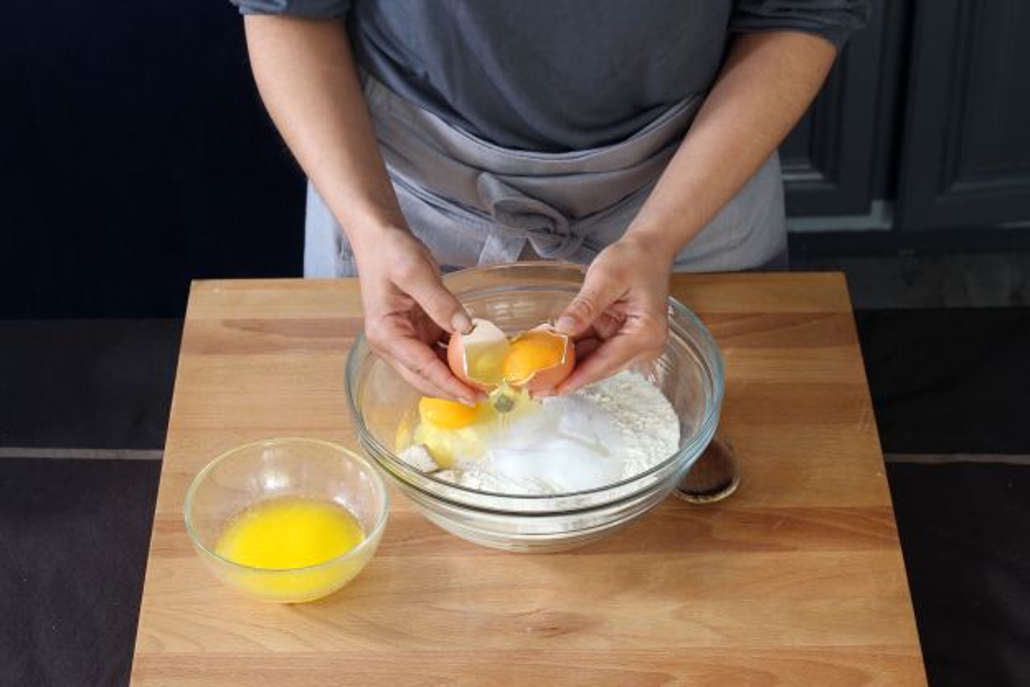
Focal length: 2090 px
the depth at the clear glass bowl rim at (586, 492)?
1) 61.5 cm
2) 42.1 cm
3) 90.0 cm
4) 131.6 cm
4) 131.6 cm
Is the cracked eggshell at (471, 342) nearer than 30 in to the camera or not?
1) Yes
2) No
2) No
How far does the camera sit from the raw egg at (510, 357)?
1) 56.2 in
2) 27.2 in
1) 56.2 in
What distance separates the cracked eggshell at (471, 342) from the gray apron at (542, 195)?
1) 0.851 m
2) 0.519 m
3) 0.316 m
3) 0.316 m
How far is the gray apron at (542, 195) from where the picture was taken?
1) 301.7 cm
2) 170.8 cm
2) 170.8 cm
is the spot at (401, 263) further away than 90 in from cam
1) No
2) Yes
1) No
